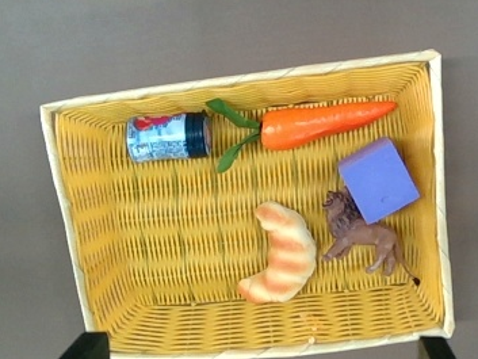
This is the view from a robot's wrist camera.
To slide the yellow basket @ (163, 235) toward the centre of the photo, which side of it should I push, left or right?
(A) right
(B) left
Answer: (B) left
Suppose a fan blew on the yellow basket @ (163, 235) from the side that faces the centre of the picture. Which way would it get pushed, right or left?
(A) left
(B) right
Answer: (A) left
